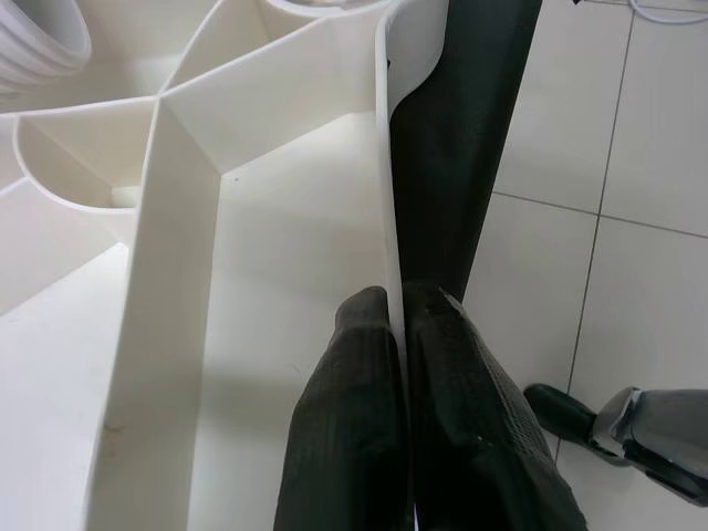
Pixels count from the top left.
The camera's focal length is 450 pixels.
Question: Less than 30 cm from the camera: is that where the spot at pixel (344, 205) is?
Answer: yes

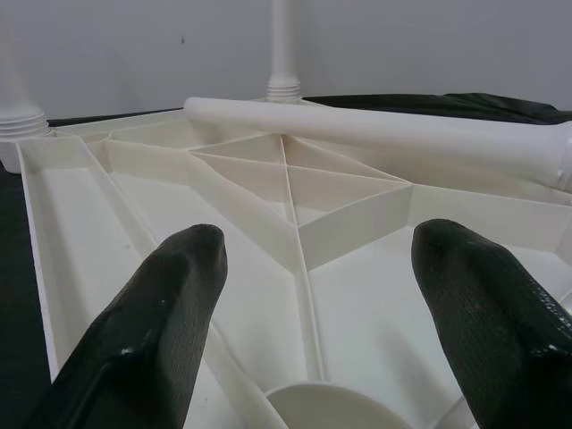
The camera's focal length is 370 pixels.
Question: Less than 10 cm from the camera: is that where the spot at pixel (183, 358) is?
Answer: yes

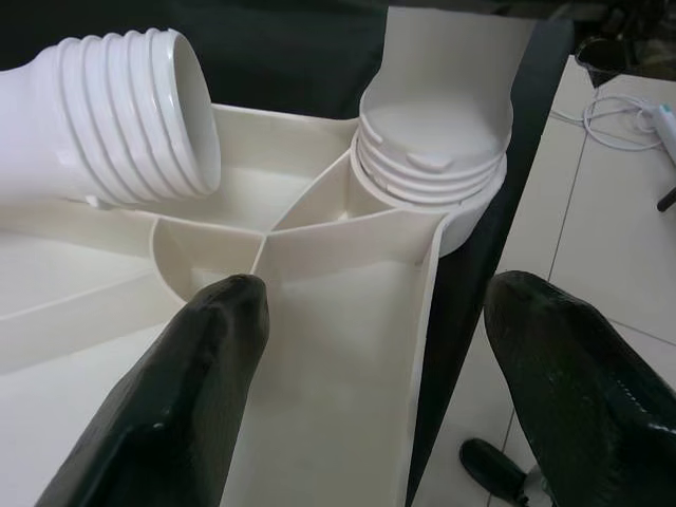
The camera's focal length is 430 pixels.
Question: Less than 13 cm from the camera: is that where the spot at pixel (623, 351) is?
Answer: yes

